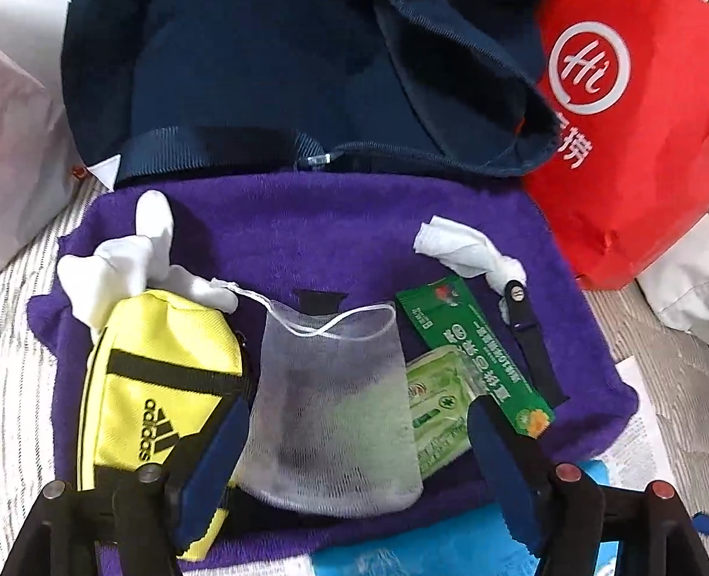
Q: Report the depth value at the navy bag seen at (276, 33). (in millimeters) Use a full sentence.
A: In this image, the depth of the navy bag seen at (276, 33) is roughly 211 mm.
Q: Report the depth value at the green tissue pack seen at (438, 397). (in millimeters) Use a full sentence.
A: In this image, the depth of the green tissue pack seen at (438, 397) is roughly 167 mm.
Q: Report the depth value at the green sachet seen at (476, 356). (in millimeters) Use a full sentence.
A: In this image, the depth of the green sachet seen at (476, 356) is roughly 213 mm.
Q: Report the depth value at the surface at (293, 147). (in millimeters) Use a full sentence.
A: In this image, the depth of the surface at (293, 147) is roughly 228 mm.
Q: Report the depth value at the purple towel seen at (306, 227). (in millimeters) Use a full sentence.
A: In this image, the depth of the purple towel seen at (306, 227) is roughly 238 mm.
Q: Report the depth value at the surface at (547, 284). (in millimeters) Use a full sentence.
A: In this image, the depth of the surface at (547, 284) is roughly 245 mm.
